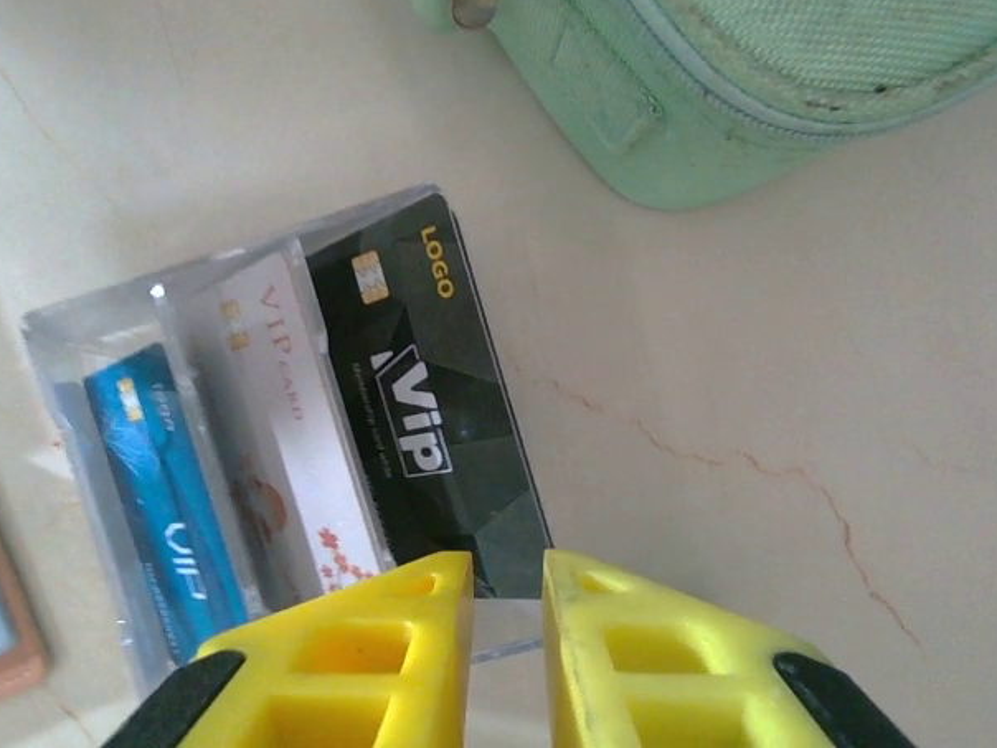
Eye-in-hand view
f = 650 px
**Question:** From the camera's view, the space between the black card at (429, 435) and the light blue card at (157, 501) lies on which side of the black card at (429, 435), left or right?
**Answer:** left

**Question:** Would nudging the light blue card at (157, 501) rightward in the camera's view give it more room from the black card at (429, 435)?
**Answer:** no

